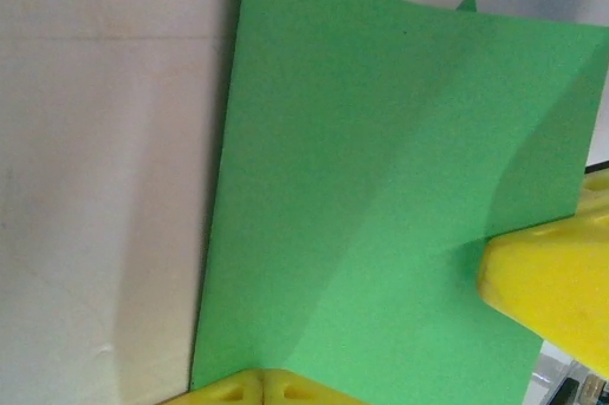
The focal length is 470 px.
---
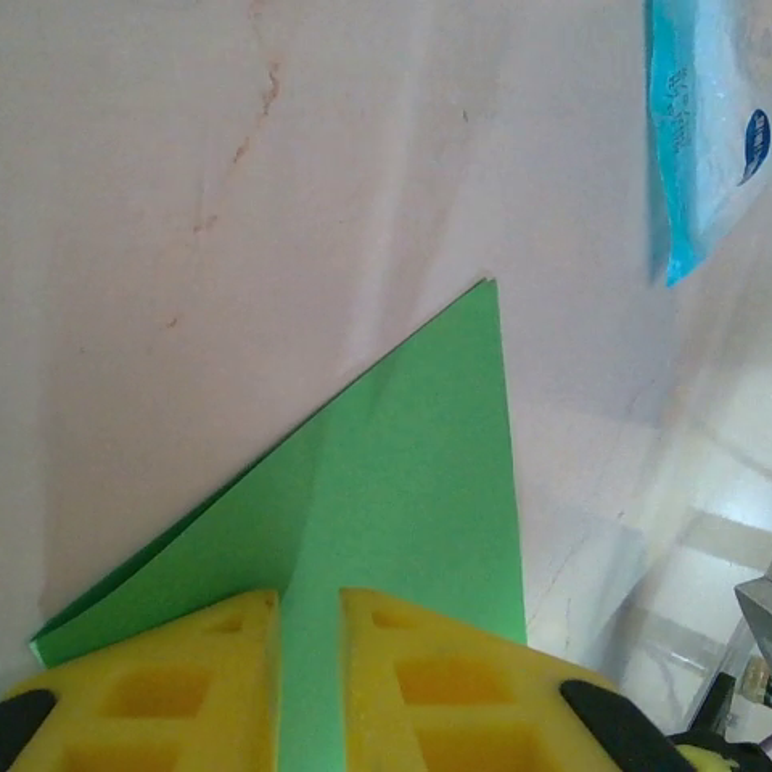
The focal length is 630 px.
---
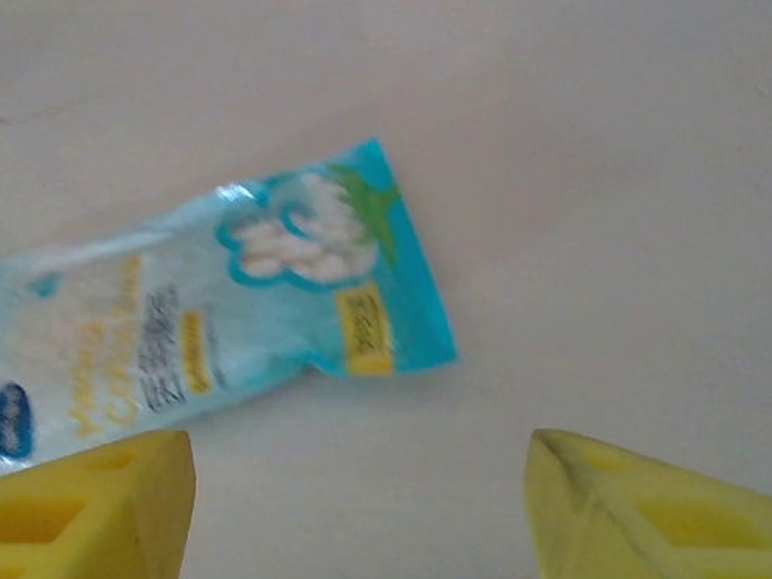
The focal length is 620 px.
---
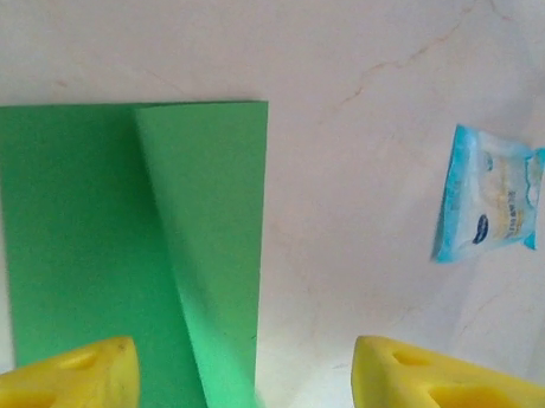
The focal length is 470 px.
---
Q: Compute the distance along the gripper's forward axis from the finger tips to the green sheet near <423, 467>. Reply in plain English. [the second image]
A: Looks like 30 mm.
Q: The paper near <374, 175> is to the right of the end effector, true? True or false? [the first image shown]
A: true
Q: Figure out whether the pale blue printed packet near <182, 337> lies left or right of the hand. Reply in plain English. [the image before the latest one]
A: Left, I think.
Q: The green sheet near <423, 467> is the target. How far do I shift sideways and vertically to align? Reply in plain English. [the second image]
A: 22 mm to the right and 8 mm up, roughly.
